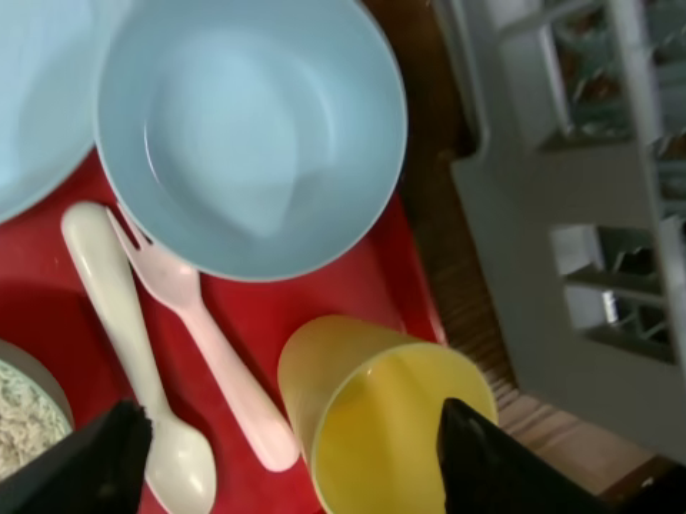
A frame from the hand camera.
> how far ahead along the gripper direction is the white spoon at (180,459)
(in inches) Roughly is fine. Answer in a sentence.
The white spoon at (180,459) lies ahead of the gripper tips, along the gripper axis, by 3 in.
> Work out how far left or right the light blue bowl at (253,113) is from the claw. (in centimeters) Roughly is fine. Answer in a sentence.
The arm's lateral step to align the jaws with the light blue bowl at (253,113) is 2 cm to the left.
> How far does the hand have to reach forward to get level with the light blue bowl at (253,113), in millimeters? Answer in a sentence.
Along the gripper's pointing direction, the light blue bowl at (253,113) lies ahead of the fingertips by 148 mm.
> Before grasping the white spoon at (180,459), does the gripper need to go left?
Yes
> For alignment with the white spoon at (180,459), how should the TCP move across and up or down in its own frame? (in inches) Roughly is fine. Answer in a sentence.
Move the gripper 2 in to the left and 4 in down.
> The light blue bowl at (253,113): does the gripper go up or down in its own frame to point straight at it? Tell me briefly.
Go up.
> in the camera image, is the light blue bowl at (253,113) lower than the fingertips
No.
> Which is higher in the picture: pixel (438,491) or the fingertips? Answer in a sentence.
In the picture, the fingertips appear higher than pixel (438,491).
